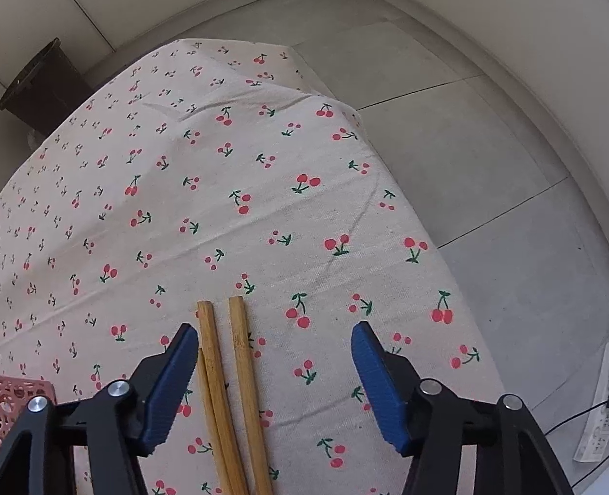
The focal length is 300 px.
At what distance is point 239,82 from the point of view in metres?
0.21

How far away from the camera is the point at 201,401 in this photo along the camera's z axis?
0.469 feet

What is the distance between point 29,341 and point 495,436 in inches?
12.88

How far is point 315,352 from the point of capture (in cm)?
14.4

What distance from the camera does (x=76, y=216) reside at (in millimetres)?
197

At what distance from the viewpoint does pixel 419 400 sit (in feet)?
0.23

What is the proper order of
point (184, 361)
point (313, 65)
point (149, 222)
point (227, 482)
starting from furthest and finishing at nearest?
point (313, 65), point (149, 222), point (227, 482), point (184, 361)

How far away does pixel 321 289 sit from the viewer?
15.5 centimetres

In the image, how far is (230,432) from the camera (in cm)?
13.2

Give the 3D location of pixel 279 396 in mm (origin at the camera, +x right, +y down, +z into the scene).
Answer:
(-12, 76, 138)

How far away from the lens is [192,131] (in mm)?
201

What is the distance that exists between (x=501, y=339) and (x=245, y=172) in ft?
1.34

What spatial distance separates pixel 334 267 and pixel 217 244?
2.75 inches

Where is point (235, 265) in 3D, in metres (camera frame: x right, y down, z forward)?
(-0.039, 0.010, 0.167)

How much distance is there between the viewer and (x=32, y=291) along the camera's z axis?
18.9 centimetres

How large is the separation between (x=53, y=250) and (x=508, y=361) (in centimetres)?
56.4

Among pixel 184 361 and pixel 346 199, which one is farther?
pixel 346 199

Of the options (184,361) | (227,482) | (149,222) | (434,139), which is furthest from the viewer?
(434,139)

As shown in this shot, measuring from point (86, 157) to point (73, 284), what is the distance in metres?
0.13

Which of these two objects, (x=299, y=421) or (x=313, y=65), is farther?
(x=313, y=65)

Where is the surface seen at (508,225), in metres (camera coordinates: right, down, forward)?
(0.333, -0.037, 0.402)

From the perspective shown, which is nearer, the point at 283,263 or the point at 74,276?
the point at 283,263

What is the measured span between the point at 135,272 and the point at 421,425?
0.606ft
